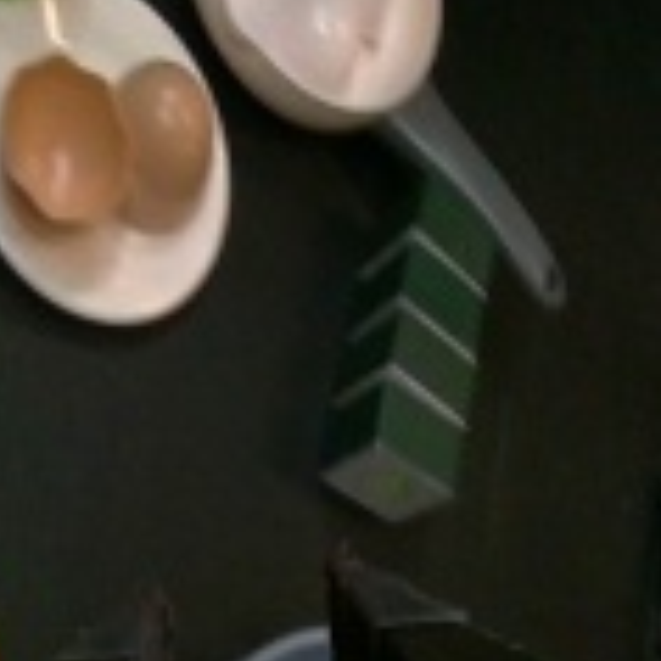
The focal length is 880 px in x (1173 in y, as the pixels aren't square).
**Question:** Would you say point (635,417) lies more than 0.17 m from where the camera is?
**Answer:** Yes.

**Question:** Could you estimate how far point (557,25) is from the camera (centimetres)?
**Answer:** Roughly 44.8 cm.

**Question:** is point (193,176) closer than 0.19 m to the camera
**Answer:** No.

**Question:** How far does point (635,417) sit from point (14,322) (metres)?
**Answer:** About 0.285 m apart.

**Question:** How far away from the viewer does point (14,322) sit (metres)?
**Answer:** Roughly 0.263 m from the viewpoint.

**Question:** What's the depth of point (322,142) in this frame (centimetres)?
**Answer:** It's roughly 35.1 cm from the lens.

